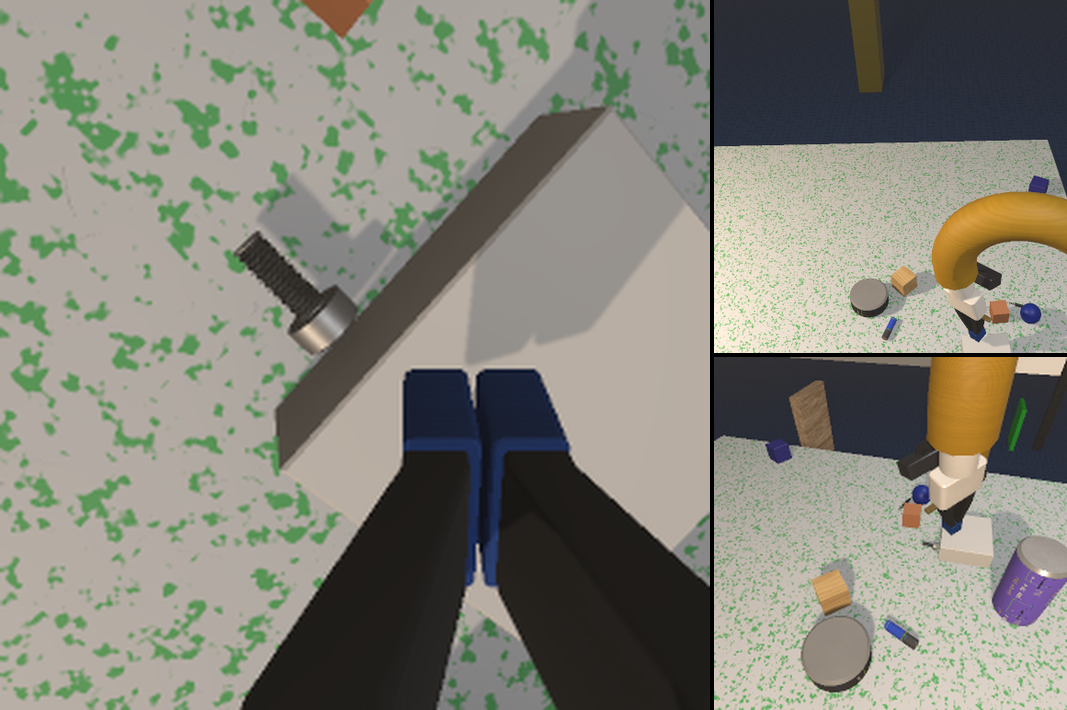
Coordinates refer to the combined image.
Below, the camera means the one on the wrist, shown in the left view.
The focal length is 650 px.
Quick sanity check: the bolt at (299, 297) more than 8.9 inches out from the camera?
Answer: nope
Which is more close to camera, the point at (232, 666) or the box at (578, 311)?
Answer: box at (578, 311)
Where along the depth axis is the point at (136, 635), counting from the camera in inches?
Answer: 6.7
